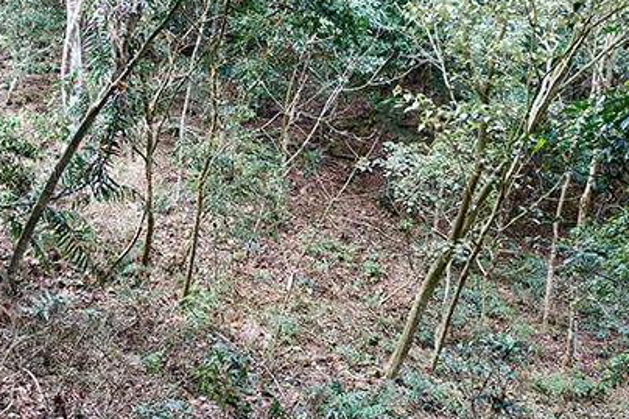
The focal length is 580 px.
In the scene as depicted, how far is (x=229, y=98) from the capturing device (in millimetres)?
15242

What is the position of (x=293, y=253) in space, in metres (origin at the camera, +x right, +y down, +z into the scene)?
(-0.50, 0.97, 12.86)

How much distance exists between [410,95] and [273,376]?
171 inches

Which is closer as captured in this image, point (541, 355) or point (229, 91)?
point (541, 355)

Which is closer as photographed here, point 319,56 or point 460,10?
point 460,10

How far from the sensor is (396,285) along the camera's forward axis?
13.7m

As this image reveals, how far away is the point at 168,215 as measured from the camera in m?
11.3

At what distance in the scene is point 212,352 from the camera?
6169 millimetres

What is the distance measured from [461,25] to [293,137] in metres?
8.47

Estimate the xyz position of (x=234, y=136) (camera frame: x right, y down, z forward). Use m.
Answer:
(-1.62, -1.46, 11.46)

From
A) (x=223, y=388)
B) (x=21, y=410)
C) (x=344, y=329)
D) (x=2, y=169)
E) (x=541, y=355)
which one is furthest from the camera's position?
(x=541, y=355)

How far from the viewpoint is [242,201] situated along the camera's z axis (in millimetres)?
12189

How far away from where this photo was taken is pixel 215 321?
26.7ft

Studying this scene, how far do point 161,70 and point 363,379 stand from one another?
570 cm

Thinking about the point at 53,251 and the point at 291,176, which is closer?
the point at 53,251

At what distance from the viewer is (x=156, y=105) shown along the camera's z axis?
812 centimetres

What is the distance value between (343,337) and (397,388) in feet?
6.25

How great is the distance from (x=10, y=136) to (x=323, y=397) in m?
5.13

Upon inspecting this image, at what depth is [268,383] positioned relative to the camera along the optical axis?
7.17 meters

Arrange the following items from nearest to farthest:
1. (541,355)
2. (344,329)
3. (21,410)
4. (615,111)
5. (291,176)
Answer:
(21,410) → (615,111) → (344,329) → (541,355) → (291,176)

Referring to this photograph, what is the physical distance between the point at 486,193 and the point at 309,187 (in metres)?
7.61

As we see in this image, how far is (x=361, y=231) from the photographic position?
15.4 meters

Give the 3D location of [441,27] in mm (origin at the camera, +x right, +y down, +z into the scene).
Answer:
(2163, -3153, 10261)
